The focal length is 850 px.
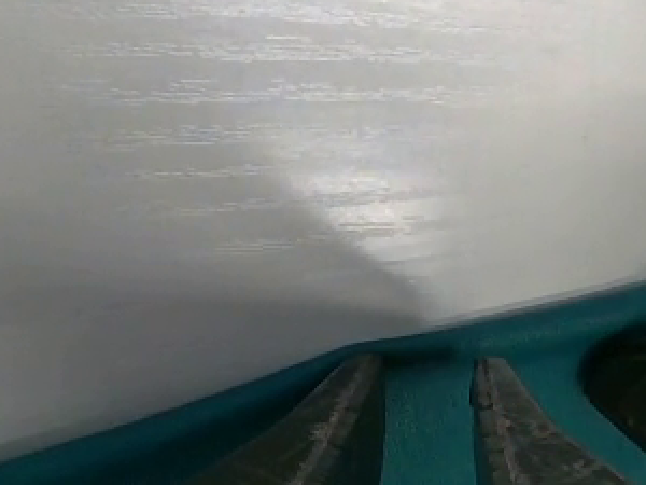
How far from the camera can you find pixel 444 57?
13.4 cm

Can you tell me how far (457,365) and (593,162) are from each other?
0.153ft

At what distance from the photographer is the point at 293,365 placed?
14.4 cm

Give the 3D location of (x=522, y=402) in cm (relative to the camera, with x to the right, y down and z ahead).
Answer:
(3.1, 2.4, 12.6)

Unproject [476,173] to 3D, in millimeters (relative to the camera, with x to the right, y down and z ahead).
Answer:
(27, -12, 145)

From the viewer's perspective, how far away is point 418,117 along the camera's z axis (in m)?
0.14

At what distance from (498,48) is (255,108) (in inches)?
1.67

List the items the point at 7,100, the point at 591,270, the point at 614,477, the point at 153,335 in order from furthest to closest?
1. the point at 591,270
2. the point at 153,335
3. the point at 7,100
4. the point at 614,477

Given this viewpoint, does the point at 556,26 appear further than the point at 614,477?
Yes

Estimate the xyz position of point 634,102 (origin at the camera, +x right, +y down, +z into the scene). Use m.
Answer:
(0.059, -0.027, 0.154)

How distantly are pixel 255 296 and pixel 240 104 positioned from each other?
0.03 meters

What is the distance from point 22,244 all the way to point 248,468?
0.04 meters

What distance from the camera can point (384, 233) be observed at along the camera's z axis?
0.14 m

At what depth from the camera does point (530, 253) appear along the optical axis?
0.16 metres

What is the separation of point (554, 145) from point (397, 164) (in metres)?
0.03

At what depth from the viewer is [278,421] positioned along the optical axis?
110 millimetres

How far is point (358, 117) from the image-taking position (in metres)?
0.13

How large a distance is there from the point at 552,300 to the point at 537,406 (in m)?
0.06

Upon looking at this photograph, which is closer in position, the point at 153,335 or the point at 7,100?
the point at 7,100

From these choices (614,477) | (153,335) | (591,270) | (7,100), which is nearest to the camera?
(614,477)

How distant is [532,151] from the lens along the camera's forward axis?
0.487 ft

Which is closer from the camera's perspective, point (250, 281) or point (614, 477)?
point (614, 477)

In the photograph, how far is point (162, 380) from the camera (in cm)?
13.5
